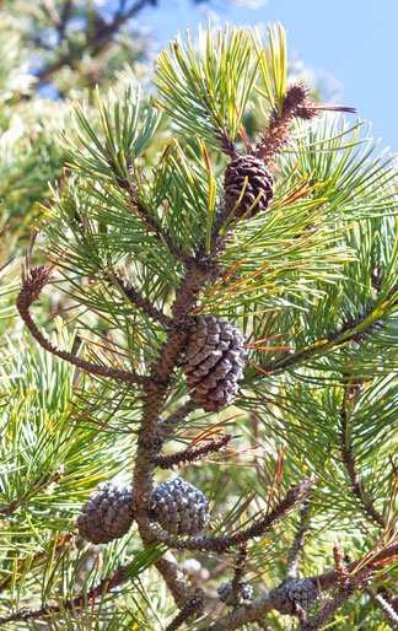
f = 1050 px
[INFO] true length of the pine cone @ <214, 362>: 1.9 in
[INFO] the pine cone @ <214, 362> measured width: 1.2 in
[INFO] real length of the pair of pine cone @ <162, 511>: 3.0 in
[INFO] the pine branch @ <157, 402> camera range: 23.0 in
